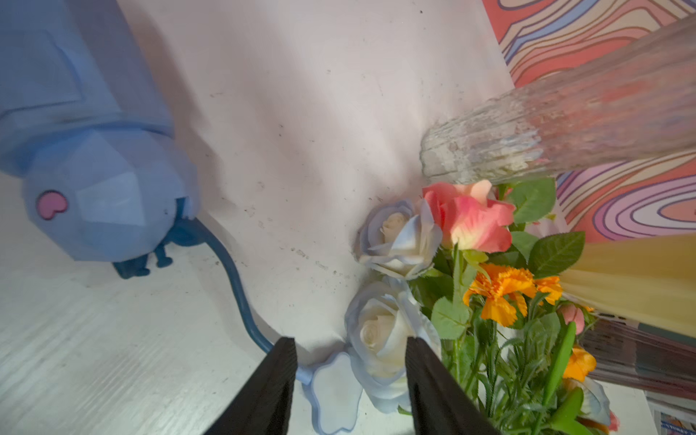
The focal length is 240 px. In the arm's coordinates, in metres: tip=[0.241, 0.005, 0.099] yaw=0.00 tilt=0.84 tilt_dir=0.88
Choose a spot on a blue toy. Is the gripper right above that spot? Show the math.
Blue toy: at (102, 211)
Where the gripper would land: (273, 309)
Gap right in the picture ≈ -0.080 m
Gap up in the picture ≈ 0.049 m
Picture right, in the arm's axes = (cos(yaw), sin(yaw)) = (cos(0.00), sin(0.00)) = (1.000, 0.000)
Picture up, in the arm's axes = (-sin(yaw), cos(yaw)) = (0.000, 1.000)
Move = gap right * picture right + gap up * picture up = -0.080 * (1.000, 0.000) + 0.049 * (0.000, 1.000) = (-0.080, 0.049) m
New position = tip + move = (0.241, 0.005) + (-0.080, 0.049) = (0.161, 0.054) m
Distance to move = sqrt((-0.080)^2 + 0.049^2) = 0.094 m
Lined up (within 0.02 m)? 0.094 >= 0.02, so no
